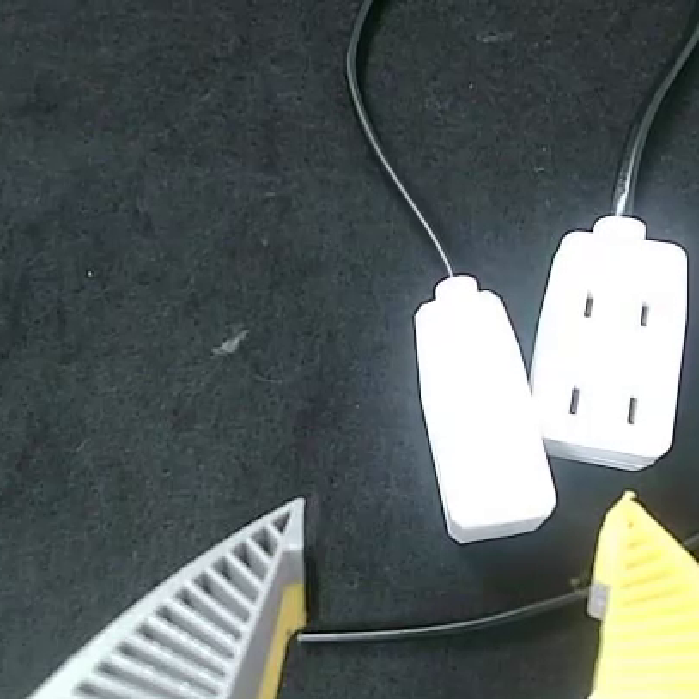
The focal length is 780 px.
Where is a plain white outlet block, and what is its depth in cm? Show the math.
Location: (480, 419)
Endpoints: (451, 277), (506, 536)
Span in pixels = √((506 − 451)² + (536 − 277)²) = 265 px
True span ≈ 5.4 cm
Distance from the camera = focal length × true span / span in pixels = 780 × 5.4 / 265 = 15.9 cm
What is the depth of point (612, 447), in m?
0.156
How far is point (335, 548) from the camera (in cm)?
17.2
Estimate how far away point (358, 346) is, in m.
0.182
